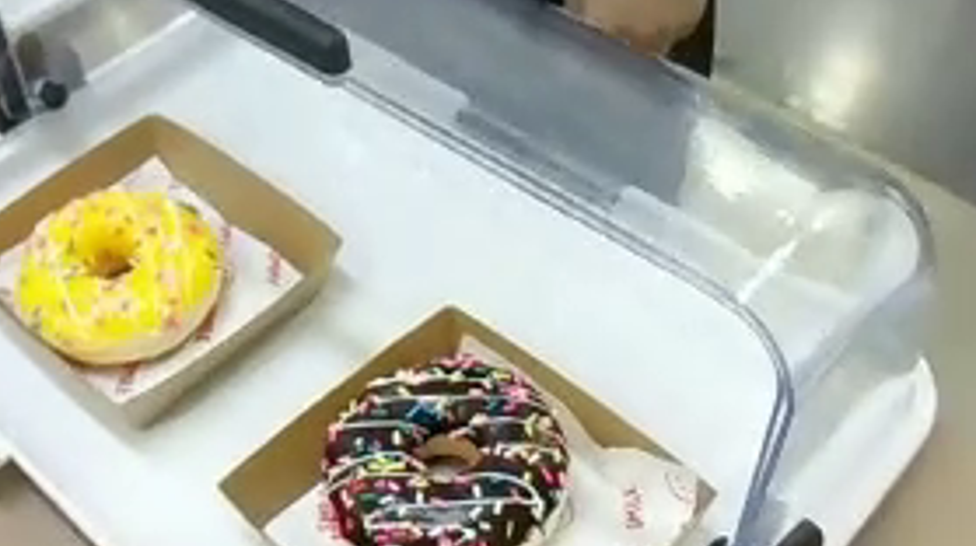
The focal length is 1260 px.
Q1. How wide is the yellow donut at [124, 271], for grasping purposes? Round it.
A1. 9 cm

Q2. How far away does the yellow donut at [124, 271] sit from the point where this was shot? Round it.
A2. 58 cm

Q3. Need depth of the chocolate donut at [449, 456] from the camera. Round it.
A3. 48 cm

